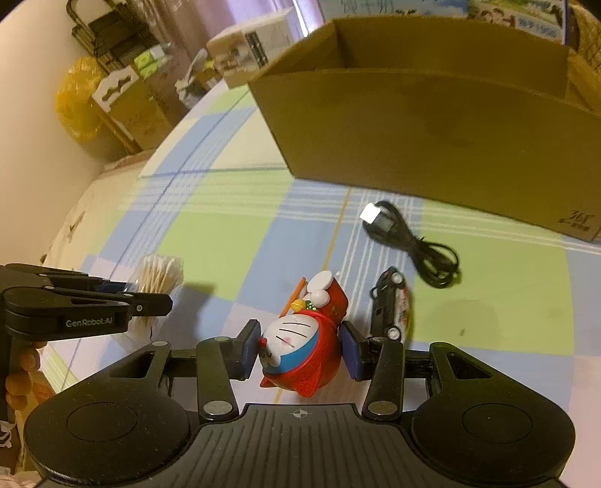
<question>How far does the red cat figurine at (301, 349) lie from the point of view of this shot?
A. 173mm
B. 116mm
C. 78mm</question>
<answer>B.</answer>
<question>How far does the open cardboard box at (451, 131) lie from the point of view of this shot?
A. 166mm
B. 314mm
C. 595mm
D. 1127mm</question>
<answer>A.</answer>
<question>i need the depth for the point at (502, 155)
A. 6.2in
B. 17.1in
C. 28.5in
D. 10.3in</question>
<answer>A.</answer>
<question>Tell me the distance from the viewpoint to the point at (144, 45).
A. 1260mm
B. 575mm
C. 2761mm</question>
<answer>A.</answer>
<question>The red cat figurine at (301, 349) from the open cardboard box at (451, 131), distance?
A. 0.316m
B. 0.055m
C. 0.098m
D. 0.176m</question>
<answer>D.</answer>
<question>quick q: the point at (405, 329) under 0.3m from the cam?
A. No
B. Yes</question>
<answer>B.</answer>
